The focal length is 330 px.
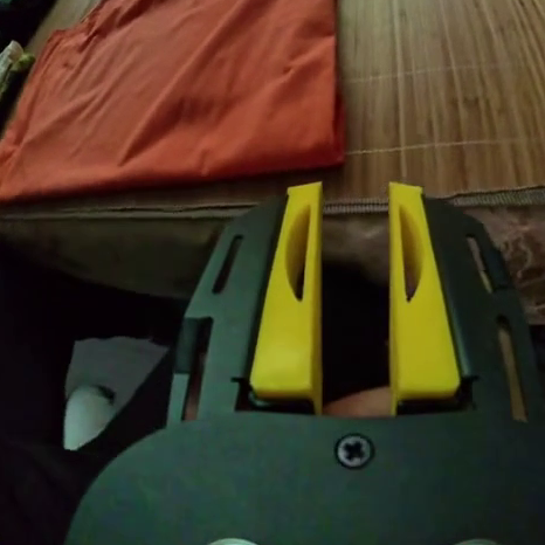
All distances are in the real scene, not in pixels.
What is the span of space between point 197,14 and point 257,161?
30.7 cm

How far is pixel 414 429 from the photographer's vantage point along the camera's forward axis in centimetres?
5.2

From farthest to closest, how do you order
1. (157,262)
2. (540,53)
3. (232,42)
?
(157,262) > (232,42) > (540,53)

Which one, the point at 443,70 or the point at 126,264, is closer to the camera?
the point at 443,70

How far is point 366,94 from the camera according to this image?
264 mm

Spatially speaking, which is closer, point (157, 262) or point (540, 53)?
point (540, 53)

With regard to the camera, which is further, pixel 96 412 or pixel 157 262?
pixel 96 412

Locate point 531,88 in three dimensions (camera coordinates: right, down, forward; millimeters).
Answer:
(218, -153, 188)

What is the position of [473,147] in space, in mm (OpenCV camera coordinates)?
(157, -96, 211)

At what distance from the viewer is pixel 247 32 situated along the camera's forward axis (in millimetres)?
322

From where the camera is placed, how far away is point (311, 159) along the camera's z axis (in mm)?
265

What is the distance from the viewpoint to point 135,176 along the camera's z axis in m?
0.359

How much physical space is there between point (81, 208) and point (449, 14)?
0.513 metres

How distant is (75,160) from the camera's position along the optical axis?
43.8 centimetres

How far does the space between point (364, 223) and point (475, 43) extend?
213mm

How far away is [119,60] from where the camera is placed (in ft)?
1.463

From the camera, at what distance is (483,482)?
4.3 cm

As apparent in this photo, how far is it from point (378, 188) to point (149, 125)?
28.6 cm

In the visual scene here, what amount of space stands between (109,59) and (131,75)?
0.356 ft

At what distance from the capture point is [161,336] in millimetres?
1153

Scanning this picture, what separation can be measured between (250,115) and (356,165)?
0.387 feet

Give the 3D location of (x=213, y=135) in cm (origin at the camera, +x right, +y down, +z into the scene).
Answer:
(-6.5, -13.5, 31.6)

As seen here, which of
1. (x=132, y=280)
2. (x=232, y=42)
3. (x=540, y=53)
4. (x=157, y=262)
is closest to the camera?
(x=540, y=53)
